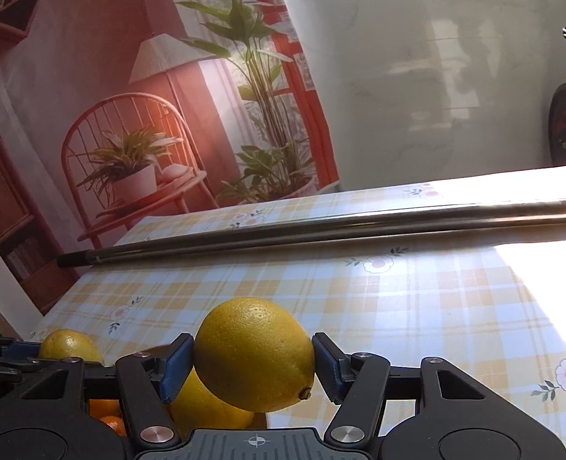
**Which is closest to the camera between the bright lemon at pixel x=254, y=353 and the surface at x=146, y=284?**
Closer: the bright lemon at pixel x=254, y=353

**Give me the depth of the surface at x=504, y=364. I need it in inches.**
The camera is 6.9in from the surface at x=504, y=364.

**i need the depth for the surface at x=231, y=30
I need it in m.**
Roughly 0.914m from the viewpoint.

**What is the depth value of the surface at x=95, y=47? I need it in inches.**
Close to 28.7in.

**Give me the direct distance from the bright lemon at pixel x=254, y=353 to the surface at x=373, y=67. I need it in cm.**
134.4cm or so.

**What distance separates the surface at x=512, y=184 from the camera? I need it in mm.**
Depth: 379mm.

